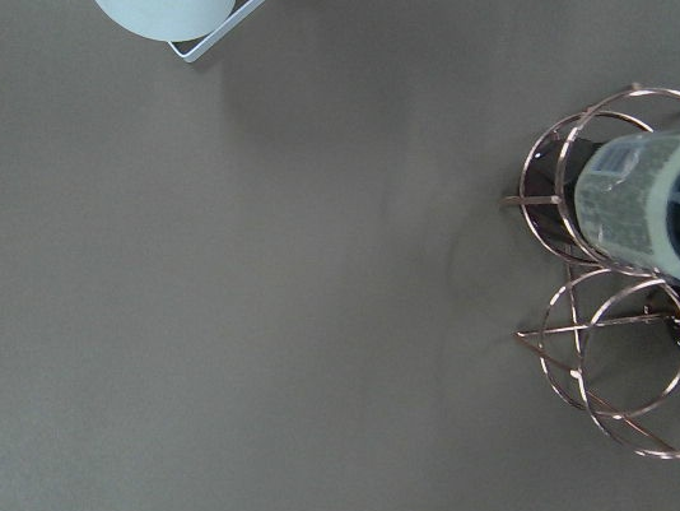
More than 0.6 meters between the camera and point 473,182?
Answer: No.
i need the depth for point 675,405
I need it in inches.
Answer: Point 675,405 sits about 17.1 inches away.
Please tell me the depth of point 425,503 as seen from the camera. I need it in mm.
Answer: About 444 millimeters from the camera.
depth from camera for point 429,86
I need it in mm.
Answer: Somewhere near 425 millimeters.
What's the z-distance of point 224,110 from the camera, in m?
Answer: I'd estimate 0.431 meters.
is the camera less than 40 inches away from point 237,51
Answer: Yes.
